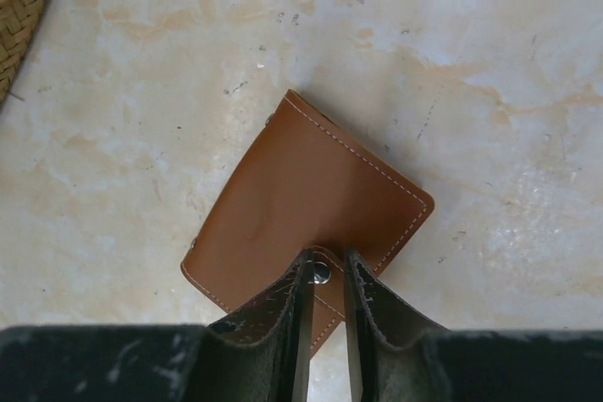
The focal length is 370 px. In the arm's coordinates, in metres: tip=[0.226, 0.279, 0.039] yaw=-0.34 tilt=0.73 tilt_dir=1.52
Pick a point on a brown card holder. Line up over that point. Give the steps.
Brown card holder: at (315, 195)
Spot straight below the gripper: (333, 251)
Offset right in the picture ≈ -0.008 m
Offset up in the picture ≈ 0.024 m
Picture right, in the arm's axes = (cos(yaw), sin(yaw)) = (cos(-0.34), sin(-0.34)) = (0.943, -0.333)
Picture up, in the arm's axes = (-sin(yaw), cos(yaw)) = (0.333, 0.943)
Move = offset right × picture right + offset up × picture up = -0.008 × (0.943, -0.333) + 0.024 × (0.333, 0.943) = (0.000, 0.025) m
Target = tip + move = (0.226, 0.279) + (0.000, 0.025) = (0.226, 0.304) m
Distance to move = √(0.000² + 0.025²) = 0.025 m
Already lined up (within 0.02 m)? 0.025 ≥ 0.02, so no
